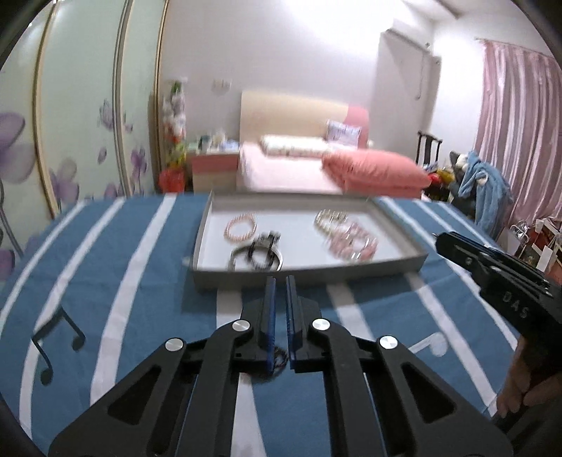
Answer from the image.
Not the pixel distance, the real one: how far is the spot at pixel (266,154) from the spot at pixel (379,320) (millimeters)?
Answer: 1780 millimeters
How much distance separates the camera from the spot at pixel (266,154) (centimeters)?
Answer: 181.2 centimeters
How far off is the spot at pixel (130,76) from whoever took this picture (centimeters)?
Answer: 100.5 centimeters
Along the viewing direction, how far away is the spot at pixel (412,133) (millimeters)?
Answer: 2465 millimeters
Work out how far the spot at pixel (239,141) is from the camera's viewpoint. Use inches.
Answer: 80.9 inches
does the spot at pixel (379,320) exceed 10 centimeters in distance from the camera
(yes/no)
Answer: yes
